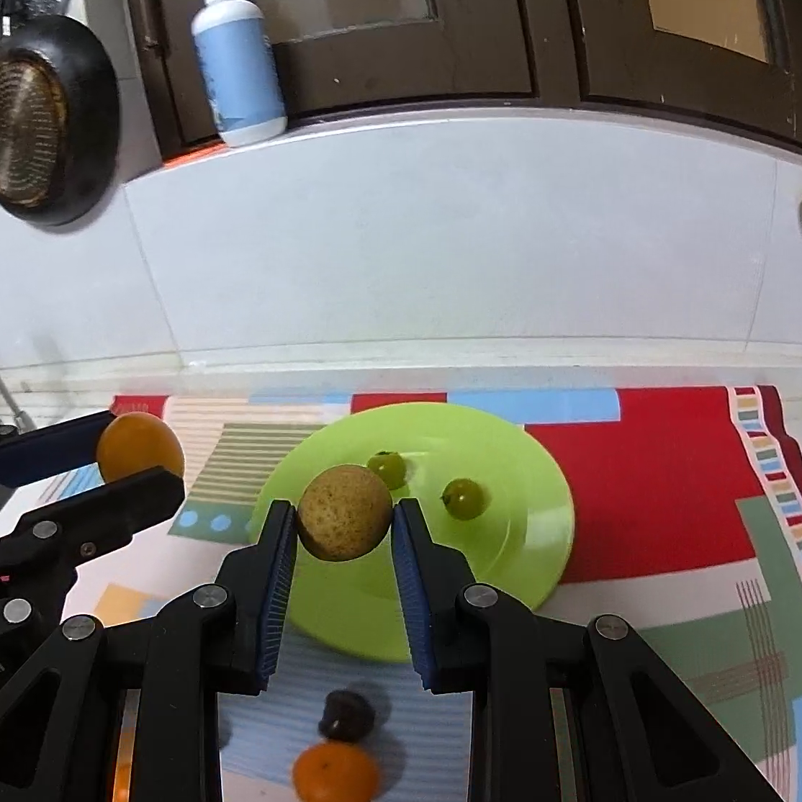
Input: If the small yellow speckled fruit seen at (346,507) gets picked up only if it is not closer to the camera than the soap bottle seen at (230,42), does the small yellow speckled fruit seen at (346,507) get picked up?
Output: No.
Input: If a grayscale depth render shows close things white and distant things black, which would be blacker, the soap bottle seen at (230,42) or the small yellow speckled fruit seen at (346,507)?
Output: The soap bottle.
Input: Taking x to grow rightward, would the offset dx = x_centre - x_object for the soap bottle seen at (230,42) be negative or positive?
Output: Positive.
